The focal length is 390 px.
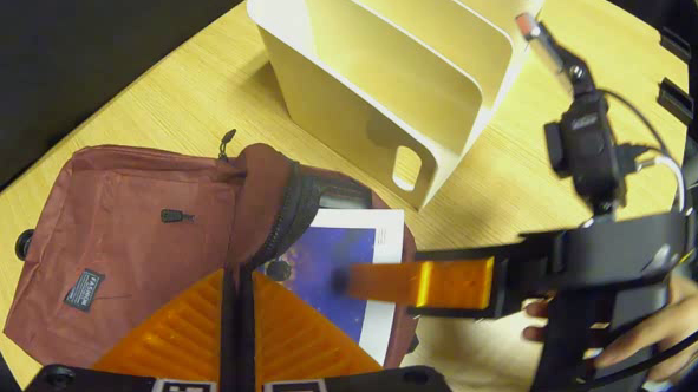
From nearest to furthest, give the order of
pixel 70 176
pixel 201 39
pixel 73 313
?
pixel 73 313, pixel 70 176, pixel 201 39

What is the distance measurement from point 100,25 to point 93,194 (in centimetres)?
25.0

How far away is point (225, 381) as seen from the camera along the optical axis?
0.262 feet

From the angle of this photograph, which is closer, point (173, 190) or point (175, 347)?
point (175, 347)

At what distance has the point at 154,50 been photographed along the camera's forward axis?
475mm

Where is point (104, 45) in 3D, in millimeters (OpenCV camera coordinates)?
(-313, -221, 379)

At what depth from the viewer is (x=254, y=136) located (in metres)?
0.47

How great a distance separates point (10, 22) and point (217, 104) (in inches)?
12.16

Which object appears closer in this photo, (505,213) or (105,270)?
(105,270)

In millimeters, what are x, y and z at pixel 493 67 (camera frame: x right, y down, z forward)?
(177, -151, 391)

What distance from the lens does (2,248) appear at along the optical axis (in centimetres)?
38.2

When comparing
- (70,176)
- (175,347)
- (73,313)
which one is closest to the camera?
(175,347)

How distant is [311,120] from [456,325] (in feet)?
1.03

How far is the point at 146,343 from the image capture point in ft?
0.29

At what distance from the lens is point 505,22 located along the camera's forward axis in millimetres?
415

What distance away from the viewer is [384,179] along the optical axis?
428 millimetres

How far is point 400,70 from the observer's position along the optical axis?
1.261 feet

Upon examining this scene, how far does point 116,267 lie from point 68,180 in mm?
124

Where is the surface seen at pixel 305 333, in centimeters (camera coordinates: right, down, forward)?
(-1.0, 4.7, 10.6)

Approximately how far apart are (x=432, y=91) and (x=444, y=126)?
52mm

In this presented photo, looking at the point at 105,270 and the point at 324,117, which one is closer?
the point at 105,270

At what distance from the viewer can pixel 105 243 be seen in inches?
12.74

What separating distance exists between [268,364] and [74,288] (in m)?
0.32
